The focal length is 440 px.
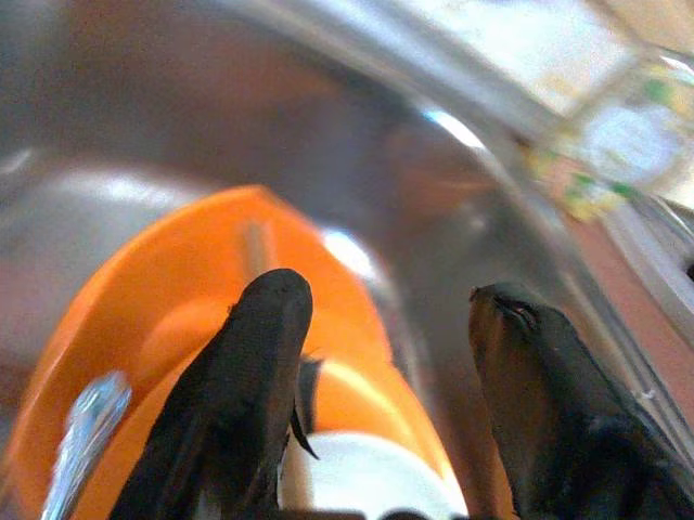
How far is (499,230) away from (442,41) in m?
0.15

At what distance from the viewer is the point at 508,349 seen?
0.08 m

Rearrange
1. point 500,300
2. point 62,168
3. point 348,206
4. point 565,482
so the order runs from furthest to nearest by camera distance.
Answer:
point 348,206, point 62,168, point 500,300, point 565,482

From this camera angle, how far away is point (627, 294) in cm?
33.2

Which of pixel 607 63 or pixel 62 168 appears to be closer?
pixel 62 168

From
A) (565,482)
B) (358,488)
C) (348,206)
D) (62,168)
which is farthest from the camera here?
(348,206)

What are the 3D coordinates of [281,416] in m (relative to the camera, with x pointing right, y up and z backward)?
(-0.011, -0.025, -0.072)

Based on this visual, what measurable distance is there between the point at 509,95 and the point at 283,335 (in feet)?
1.20

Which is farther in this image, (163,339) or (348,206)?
(348,206)

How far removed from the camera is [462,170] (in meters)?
0.32

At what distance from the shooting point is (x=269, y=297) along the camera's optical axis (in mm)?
85

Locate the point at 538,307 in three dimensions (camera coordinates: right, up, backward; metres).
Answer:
(0.036, -0.008, -0.084)

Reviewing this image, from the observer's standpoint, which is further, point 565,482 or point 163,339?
point 163,339

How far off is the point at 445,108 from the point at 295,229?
0.472 feet

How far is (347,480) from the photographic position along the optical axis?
7.53 inches

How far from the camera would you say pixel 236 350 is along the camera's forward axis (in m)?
0.07

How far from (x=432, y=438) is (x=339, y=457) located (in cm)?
10.3

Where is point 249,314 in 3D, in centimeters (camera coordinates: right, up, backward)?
(-1.8, -0.9, -7.9)

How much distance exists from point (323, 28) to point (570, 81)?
0.27 metres

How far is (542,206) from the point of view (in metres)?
0.31

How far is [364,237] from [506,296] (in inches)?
10.54

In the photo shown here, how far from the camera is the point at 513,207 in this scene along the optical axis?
314 millimetres

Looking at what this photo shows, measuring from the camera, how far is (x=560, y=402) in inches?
2.58
